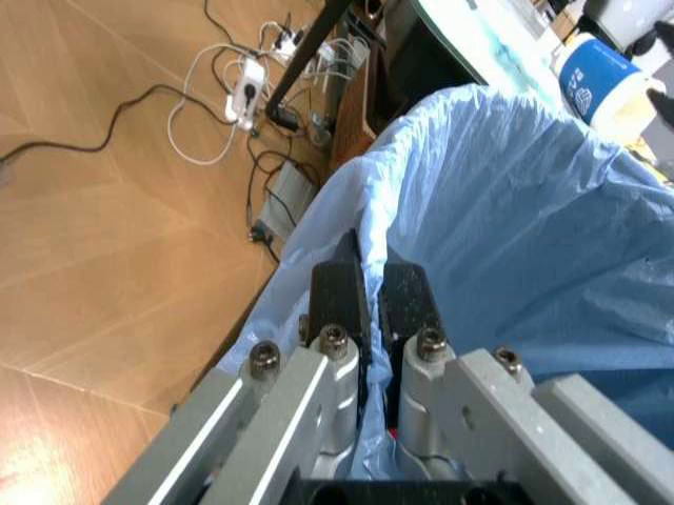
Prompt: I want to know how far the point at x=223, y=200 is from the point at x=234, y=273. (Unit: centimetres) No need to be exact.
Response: They're about 19 centimetres apart.

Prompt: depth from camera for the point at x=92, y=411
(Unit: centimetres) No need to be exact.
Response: It's about 66 centimetres away.

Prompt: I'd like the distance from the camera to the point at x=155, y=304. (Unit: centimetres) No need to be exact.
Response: About 81 centimetres from the camera.

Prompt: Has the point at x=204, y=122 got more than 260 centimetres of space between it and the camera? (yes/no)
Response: No.

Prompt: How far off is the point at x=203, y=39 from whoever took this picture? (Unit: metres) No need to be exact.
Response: About 1.27 metres.

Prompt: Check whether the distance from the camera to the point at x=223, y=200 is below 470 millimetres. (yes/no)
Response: No.

